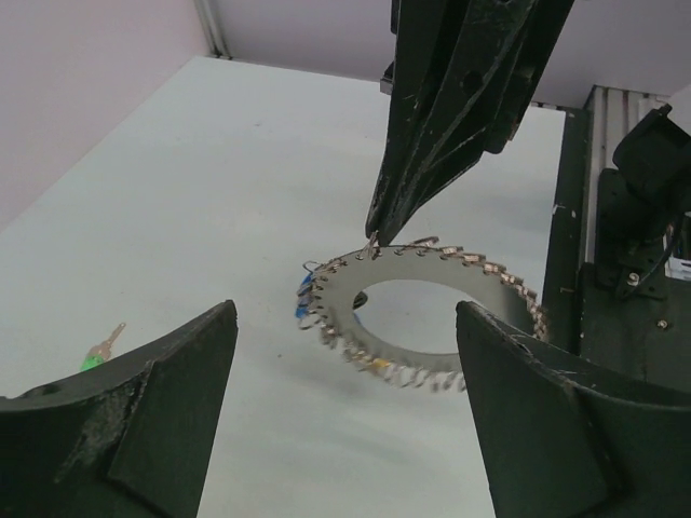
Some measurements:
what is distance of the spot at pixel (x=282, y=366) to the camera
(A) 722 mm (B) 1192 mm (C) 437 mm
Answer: C
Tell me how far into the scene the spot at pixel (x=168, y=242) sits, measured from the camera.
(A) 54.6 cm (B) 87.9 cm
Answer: A
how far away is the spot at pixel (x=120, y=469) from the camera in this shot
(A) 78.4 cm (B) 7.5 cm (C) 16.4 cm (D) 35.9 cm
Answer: B
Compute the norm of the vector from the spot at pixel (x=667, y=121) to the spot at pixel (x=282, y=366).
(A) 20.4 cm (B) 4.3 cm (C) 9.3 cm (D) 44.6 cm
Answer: D
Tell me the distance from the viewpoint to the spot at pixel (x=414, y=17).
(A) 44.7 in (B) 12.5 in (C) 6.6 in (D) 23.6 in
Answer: C
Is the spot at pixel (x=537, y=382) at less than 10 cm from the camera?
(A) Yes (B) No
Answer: A
